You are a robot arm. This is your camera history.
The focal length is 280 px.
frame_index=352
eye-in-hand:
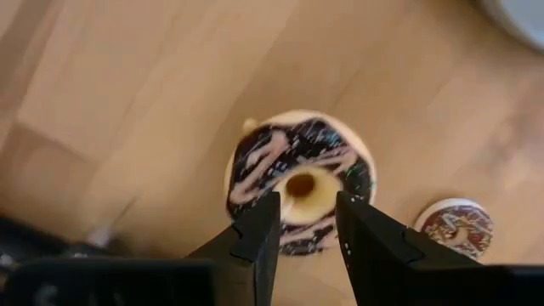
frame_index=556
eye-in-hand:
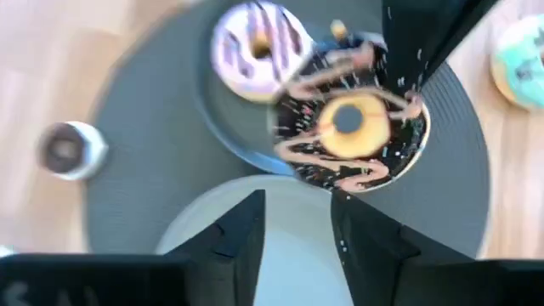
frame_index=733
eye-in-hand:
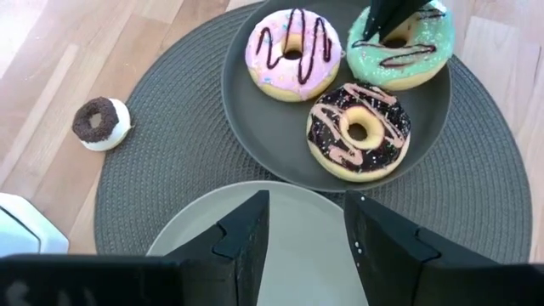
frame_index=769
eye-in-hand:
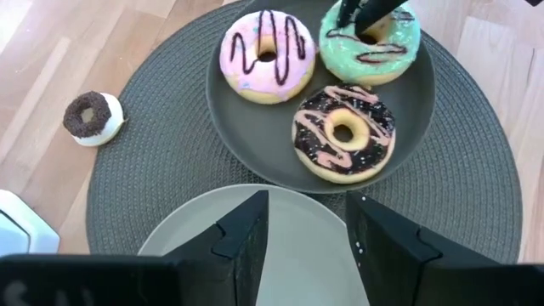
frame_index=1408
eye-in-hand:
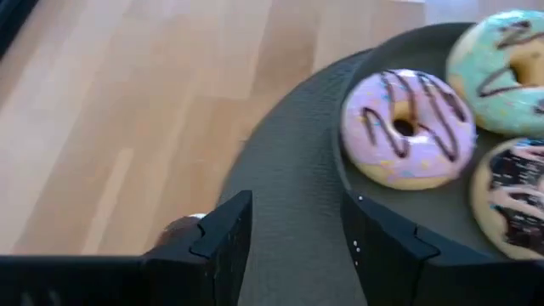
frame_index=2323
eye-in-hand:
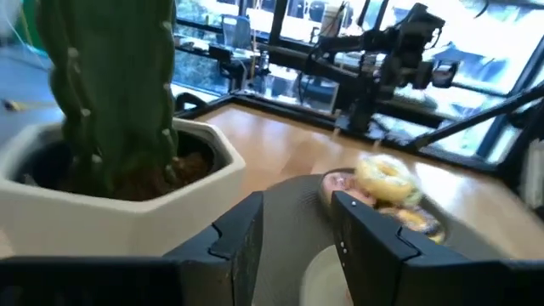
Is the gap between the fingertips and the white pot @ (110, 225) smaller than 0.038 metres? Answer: No
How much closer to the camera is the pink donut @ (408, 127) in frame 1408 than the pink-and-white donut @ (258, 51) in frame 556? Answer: 0.053 metres
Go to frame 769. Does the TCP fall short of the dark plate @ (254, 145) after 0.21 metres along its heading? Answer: No
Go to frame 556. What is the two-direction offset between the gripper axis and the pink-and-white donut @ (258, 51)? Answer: Left by 0.024 metres / up by 0.059 metres
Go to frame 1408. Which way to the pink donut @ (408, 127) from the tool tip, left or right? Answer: Right
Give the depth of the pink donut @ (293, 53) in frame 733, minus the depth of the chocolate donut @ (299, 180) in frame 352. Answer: 0.095 metres
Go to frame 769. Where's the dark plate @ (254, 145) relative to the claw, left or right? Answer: Left
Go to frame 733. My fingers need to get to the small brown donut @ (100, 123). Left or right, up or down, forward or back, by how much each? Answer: Left by 0.157 metres / up by 0.002 metres / forward by 0.129 metres
